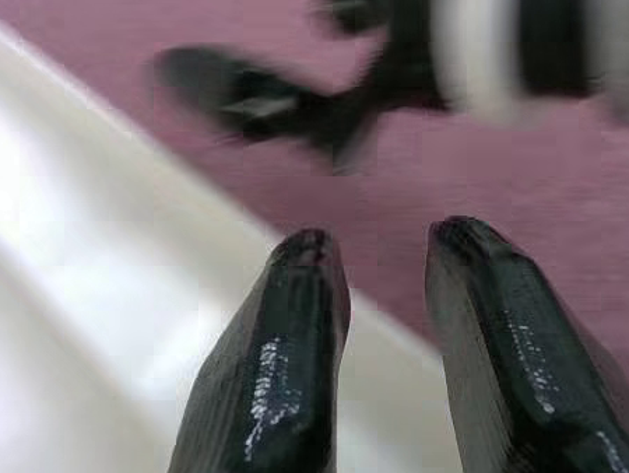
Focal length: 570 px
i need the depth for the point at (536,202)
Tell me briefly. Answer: Somewhere near 275 mm.
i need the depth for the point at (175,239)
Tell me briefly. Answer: Somewhere near 214 mm.
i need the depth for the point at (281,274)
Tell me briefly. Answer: Somewhere near 77 mm.
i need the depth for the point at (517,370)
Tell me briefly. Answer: Somewhere near 61 mm.
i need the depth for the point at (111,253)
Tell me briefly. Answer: Somewhere near 220 mm.
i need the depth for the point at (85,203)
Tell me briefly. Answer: Somewhere near 234 mm.
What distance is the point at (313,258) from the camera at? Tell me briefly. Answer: 82 mm.
